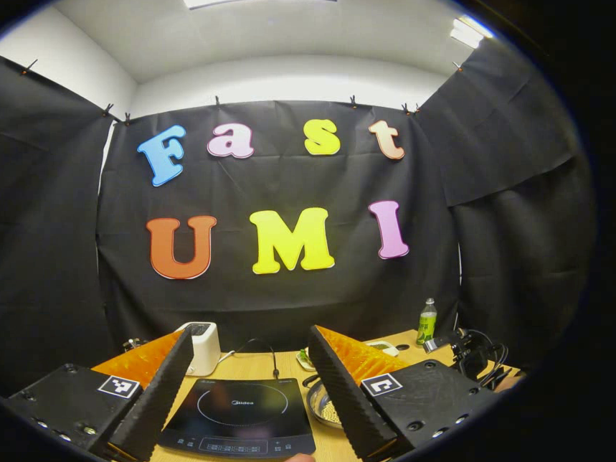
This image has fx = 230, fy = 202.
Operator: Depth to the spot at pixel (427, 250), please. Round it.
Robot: 107 cm
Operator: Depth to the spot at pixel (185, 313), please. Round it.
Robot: 80 cm
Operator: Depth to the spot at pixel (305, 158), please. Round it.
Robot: 110 cm
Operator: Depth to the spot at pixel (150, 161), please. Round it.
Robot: 92 cm
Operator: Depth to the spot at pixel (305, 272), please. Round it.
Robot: 96 cm
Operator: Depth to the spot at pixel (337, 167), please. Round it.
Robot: 112 cm
